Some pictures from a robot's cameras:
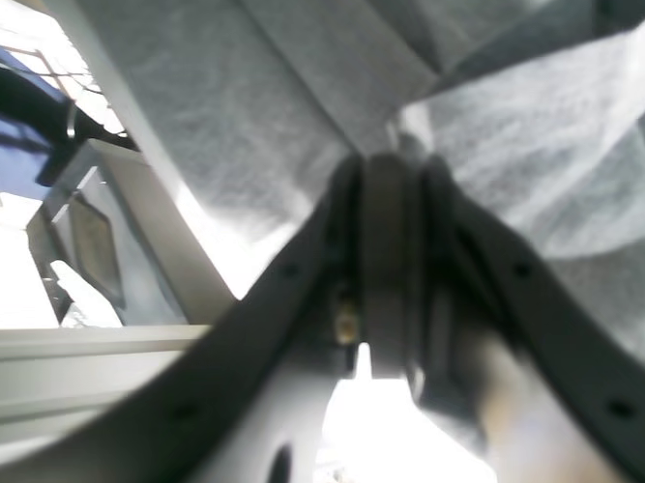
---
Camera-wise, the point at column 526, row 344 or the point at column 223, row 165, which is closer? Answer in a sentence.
The point at column 526, row 344 and the point at column 223, row 165 differ in depth, and the closer of them is the point at column 526, row 344.
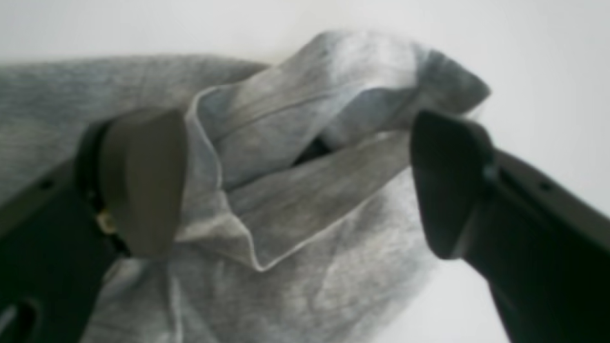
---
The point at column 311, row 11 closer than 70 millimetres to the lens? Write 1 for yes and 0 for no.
0
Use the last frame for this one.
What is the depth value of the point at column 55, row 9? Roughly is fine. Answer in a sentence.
Seen from the camera, the point at column 55, row 9 lies at a depth of 167 millimetres.
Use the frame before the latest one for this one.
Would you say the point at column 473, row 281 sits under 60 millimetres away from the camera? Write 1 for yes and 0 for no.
0
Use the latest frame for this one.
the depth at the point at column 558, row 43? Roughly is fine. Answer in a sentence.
The depth of the point at column 558, row 43 is 191 millimetres.
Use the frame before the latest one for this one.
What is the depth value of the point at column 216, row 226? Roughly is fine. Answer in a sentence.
The camera sees the point at column 216, row 226 at a depth of 315 millimetres.
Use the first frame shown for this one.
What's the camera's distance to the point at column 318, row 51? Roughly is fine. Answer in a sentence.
The distance from the camera to the point at column 318, row 51 is 262 millimetres.
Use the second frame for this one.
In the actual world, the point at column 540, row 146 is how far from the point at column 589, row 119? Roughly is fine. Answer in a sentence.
A string stretched from the point at column 540, row 146 to the point at column 589, row 119 would measure 31 millimetres.
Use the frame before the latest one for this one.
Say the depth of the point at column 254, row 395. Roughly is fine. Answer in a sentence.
The point at column 254, row 395 lies at roughly 65 millimetres from the camera.
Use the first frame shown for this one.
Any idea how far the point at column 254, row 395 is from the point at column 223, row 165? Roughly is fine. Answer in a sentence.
In the real scene, the point at column 254, row 395 and the point at column 223, row 165 are separated by 254 millimetres, point to point.
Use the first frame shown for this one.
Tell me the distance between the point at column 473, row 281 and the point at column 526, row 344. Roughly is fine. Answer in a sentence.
Taking depth into account, the point at column 473, row 281 and the point at column 526, row 344 are 18 millimetres apart.
